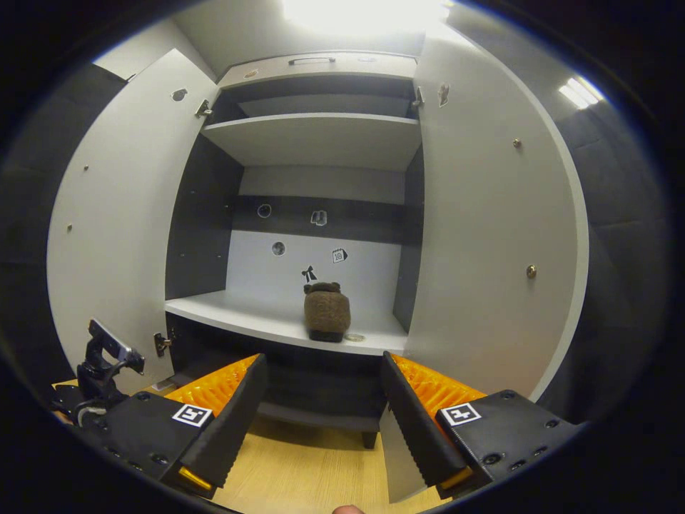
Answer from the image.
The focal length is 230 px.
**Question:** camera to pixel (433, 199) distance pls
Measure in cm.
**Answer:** ~29.7cm

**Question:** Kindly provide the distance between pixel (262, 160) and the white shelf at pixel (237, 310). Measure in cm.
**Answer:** ~46.9cm

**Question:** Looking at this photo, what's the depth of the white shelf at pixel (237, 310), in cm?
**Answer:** ~42.0cm

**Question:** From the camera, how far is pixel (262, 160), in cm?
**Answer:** ~57.6cm

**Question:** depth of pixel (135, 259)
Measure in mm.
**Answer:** ~266mm

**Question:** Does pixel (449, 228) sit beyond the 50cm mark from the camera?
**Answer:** nope

